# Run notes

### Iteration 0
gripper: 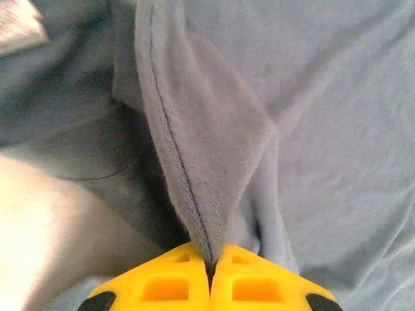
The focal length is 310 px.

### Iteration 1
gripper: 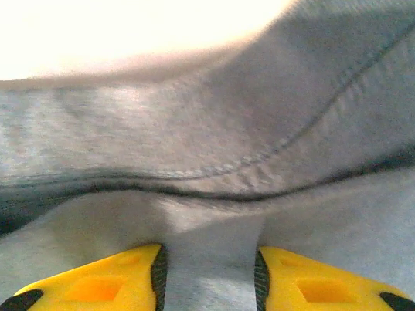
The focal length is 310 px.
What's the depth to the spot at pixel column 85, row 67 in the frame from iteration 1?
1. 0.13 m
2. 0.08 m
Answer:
2
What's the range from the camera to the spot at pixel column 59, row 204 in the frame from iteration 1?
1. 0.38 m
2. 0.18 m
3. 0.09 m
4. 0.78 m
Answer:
3
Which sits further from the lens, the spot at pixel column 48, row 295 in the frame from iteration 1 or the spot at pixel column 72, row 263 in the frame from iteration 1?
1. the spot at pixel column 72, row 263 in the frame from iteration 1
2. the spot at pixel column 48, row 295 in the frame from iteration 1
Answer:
1
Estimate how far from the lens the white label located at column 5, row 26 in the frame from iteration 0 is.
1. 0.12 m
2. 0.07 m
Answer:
1
